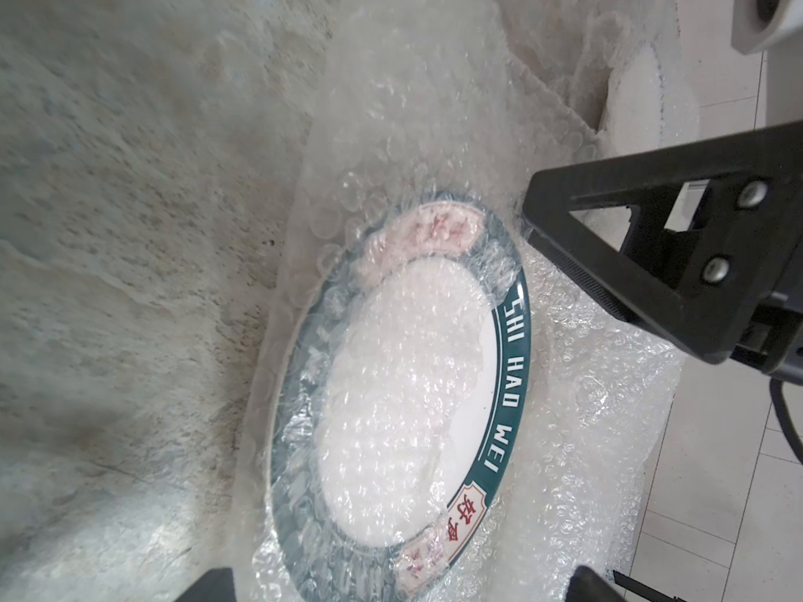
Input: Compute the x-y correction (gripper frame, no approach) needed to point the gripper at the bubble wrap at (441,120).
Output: right by 14 millimeters, up by 91 millimeters
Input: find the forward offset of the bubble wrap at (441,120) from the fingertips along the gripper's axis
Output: 114 millimeters
